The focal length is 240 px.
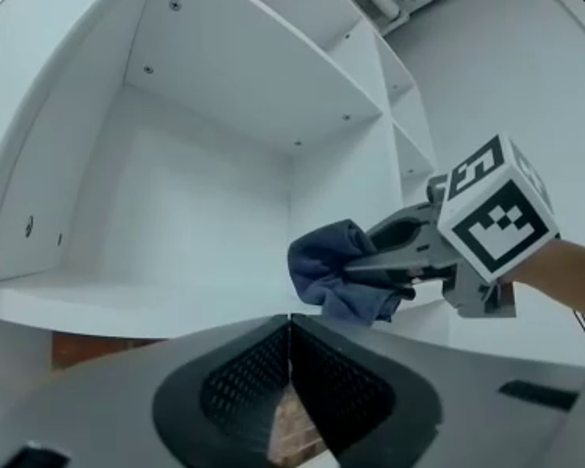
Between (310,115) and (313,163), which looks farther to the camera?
(313,163)

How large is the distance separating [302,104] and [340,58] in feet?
0.829

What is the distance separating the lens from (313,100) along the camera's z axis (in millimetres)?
348

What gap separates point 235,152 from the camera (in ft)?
1.431

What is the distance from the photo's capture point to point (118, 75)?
23.7 cm

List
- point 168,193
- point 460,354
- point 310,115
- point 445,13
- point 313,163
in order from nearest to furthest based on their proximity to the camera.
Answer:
1. point 460,354
2. point 168,193
3. point 310,115
4. point 313,163
5. point 445,13

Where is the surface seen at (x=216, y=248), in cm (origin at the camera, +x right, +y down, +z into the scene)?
(-13.0, 2.6, 39.8)

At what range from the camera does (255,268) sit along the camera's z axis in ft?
1.464

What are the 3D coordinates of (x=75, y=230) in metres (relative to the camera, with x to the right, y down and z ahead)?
(-0.291, 0.005, 0.254)

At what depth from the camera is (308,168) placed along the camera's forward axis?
492 millimetres

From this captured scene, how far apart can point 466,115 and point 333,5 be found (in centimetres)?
74.0

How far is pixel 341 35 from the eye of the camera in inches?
18.40

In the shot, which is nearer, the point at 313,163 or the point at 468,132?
the point at 313,163

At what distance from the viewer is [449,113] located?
0.827 meters

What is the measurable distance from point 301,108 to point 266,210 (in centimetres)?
21.0

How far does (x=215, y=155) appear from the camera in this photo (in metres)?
0.406

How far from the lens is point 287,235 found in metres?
0.507

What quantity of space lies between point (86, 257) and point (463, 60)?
1439 millimetres

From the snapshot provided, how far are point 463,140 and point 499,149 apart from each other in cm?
91.2

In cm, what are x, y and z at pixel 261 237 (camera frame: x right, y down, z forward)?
(-6.0, 0.7, 46.3)

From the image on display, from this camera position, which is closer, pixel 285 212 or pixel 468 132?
pixel 285 212

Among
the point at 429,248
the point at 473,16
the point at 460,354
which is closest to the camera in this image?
the point at 460,354

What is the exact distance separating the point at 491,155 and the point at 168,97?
451mm
